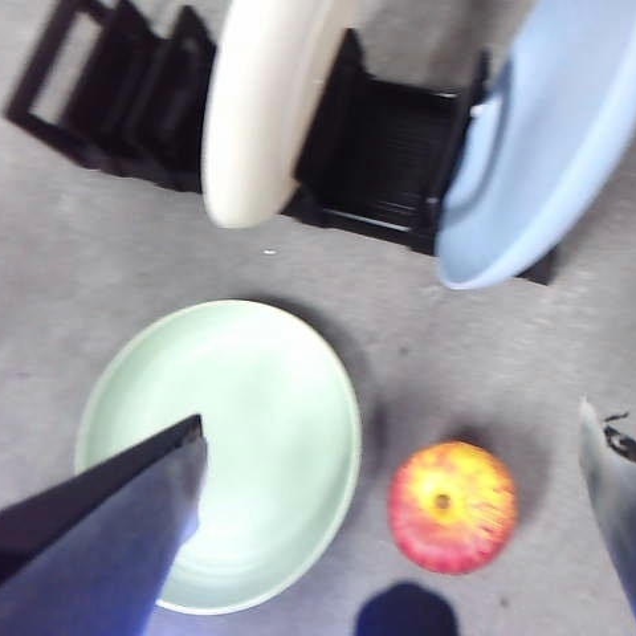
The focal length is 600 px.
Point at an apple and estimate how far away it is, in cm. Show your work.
Location: (452, 506)
Edges: (453, 440), (453, 573)
Span in the image = 573 − 440 = 133 px
Physical span ≈ 6.7 cm
Depth = focal length × physical span / span in the image = 600 × 6.7 / 133 = 30.2 cm
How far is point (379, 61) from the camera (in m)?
0.462
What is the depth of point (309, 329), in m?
0.394
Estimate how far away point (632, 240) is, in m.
0.384
